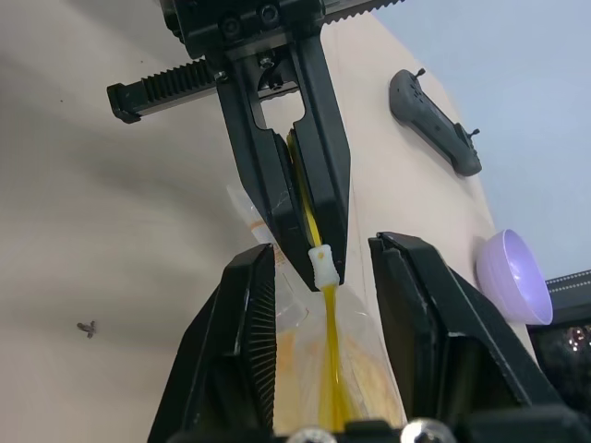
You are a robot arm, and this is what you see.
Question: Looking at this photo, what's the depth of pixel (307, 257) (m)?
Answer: 0.112 metres

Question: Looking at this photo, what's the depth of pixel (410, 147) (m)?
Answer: 0.493 metres

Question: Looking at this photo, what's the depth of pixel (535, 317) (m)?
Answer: 0.406 metres

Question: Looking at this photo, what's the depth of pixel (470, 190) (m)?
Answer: 0.566 metres

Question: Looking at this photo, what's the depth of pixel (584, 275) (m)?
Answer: 0.680 metres

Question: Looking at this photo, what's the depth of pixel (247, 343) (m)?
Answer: 0.066 metres

